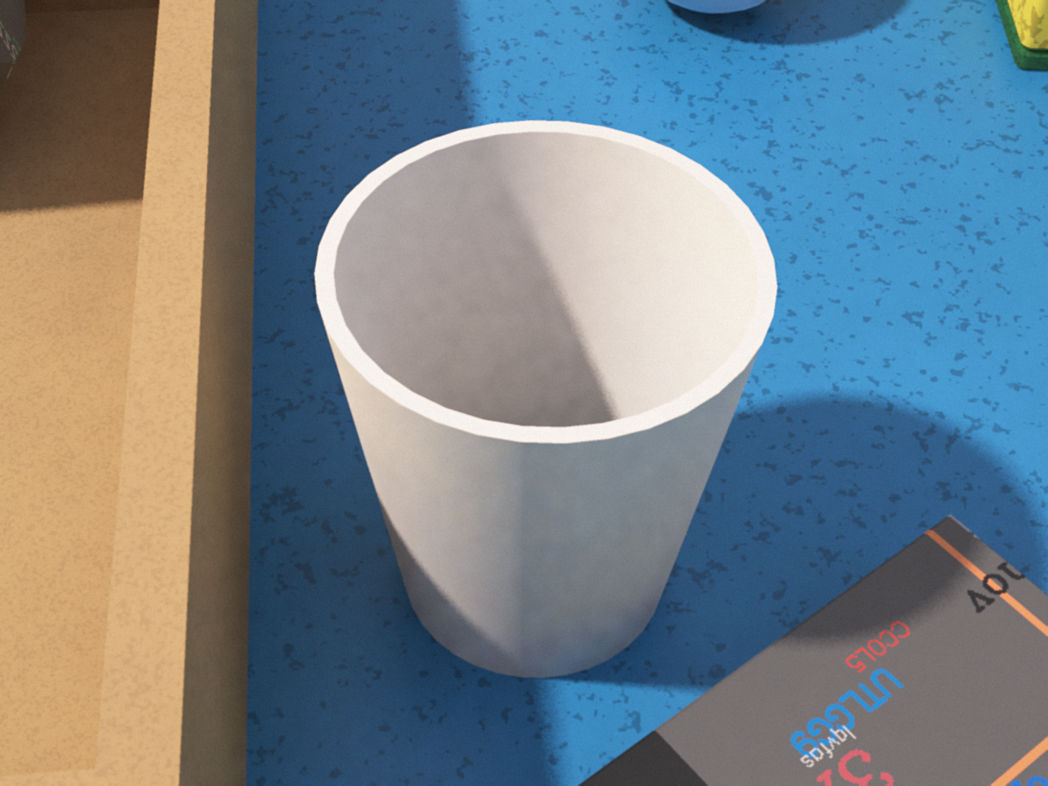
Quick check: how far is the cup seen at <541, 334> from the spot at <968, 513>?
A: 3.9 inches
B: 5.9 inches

A

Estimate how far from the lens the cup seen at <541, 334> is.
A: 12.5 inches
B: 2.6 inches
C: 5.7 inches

A

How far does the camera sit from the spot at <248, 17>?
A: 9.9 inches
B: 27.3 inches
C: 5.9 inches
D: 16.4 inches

D

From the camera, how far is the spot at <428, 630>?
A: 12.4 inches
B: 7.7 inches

A

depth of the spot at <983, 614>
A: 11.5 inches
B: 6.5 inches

A

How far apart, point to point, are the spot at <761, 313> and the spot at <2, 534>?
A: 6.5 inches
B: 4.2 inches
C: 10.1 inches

A

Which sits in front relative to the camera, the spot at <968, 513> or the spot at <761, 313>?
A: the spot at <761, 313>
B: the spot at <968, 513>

A

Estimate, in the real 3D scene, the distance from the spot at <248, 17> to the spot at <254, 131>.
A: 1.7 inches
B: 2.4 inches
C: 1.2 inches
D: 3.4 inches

C

